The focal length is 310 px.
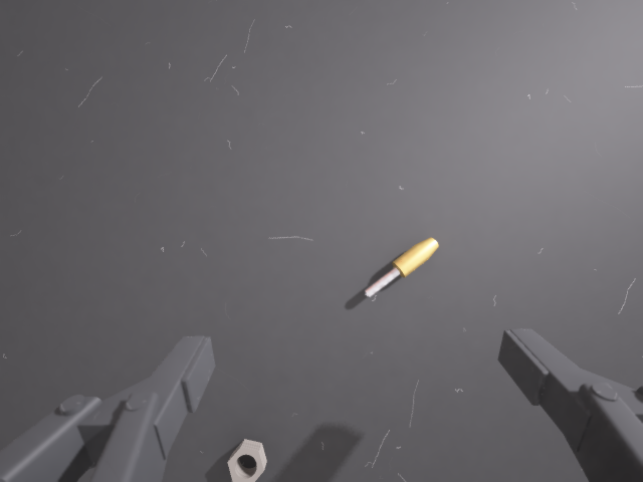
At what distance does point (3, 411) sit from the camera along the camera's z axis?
129 mm

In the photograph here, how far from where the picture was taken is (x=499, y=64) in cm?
15.3

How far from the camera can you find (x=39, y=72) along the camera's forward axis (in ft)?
0.495

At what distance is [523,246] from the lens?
0.140m

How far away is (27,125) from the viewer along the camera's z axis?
0.482ft

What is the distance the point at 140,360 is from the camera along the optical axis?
0.435ft

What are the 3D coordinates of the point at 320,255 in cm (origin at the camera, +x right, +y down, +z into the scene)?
(0.0, 0.7, 13.9)

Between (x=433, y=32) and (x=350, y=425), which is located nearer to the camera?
(x=350, y=425)

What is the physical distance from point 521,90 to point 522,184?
4.8 cm

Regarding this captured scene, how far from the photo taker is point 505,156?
146mm

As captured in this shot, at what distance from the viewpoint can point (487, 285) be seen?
0.138 m

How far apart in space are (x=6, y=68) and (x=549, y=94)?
267 millimetres

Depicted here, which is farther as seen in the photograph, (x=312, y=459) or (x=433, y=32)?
(x=433, y=32)

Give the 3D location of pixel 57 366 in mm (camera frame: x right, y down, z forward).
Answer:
(-113, 54, 132)

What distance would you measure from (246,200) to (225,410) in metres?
0.092

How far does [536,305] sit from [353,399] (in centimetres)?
9.1

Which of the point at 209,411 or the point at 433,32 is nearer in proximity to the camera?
the point at 209,411
